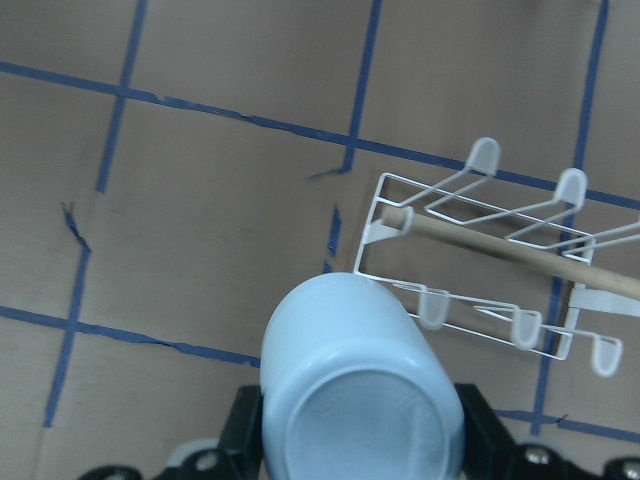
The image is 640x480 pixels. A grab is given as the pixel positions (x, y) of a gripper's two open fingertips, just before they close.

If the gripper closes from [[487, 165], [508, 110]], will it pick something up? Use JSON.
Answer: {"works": false, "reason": "finger_hits_object"}

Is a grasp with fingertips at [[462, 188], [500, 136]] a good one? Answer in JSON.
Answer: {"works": true}

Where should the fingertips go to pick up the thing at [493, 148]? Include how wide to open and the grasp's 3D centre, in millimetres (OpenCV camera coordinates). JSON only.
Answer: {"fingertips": [[470, 186], [491, 130]], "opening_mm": 63, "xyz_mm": [160, -81, 478]}

